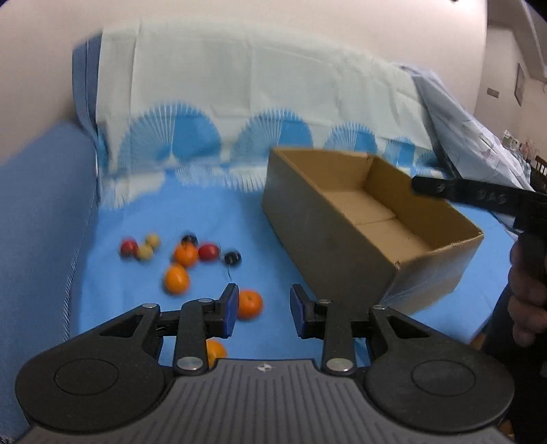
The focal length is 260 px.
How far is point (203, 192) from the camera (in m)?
0.553
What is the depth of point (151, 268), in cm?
35.6
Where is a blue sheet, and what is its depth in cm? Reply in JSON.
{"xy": [228, 218], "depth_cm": 49.5}
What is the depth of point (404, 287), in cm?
26.0
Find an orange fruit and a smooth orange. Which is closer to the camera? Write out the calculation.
Orange fruit: at (251, 304), depth ~ 30.2 cm
Smooth orange: at (185, 255), depth ~ 35.9 cm
Compare the depths: 30.2 < 35.9
Answer: orange fruit
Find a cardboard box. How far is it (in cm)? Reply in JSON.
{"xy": [365, 242], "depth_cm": 26.5}
